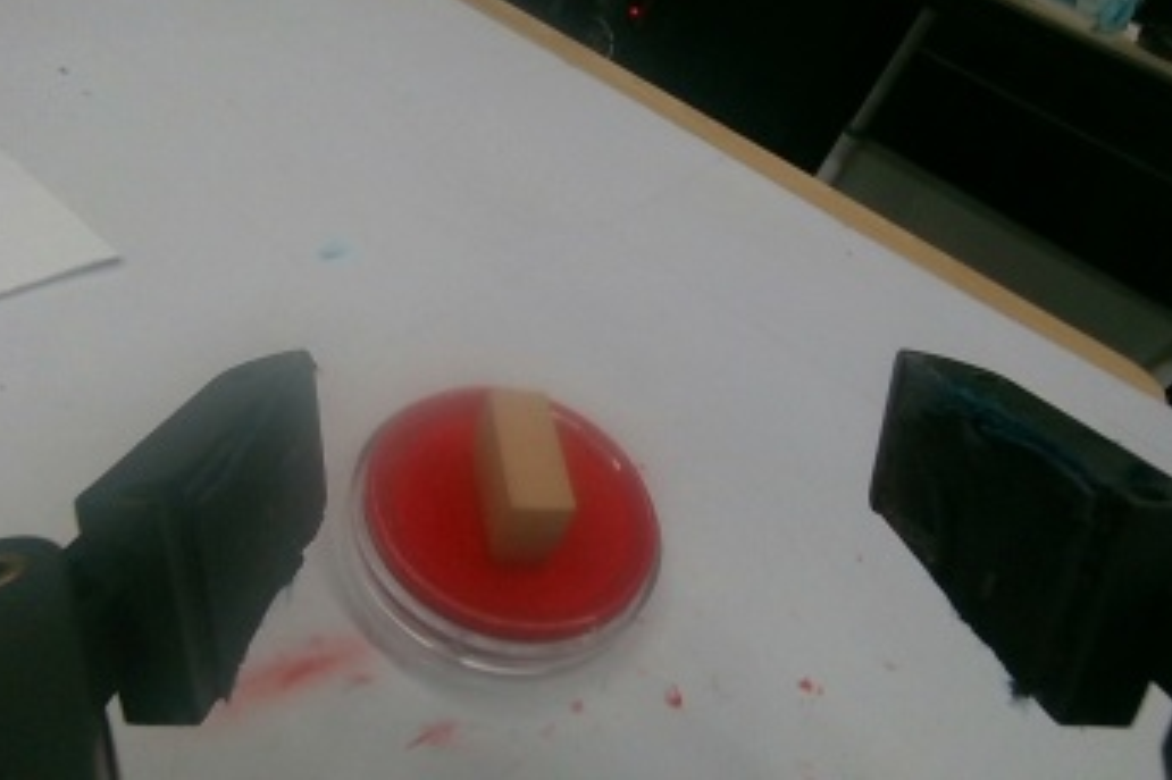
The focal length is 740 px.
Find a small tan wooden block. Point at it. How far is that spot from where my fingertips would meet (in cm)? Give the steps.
Where the fingertips would meet: at (598, 427), depth ≈ 11.2 cm
Small tan wooden block: at (522, 481), depth ≈ 16.0 cm
Forward = object depth - fingertip depth = 16.0 - 11.2 = 4.8 cm
Right of the fingertips ≈ -1.2 cm
Down from the fingertips ≈ 1.5 cm
Distance = sqrt(forward^2 + right^2 + down^2) = sqrt(4.8^2 + (-1.2)^2 + 1.5^2) = 5.2 cm
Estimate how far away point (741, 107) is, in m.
1.745
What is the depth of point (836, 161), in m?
1.590
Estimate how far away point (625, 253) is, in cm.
31.8
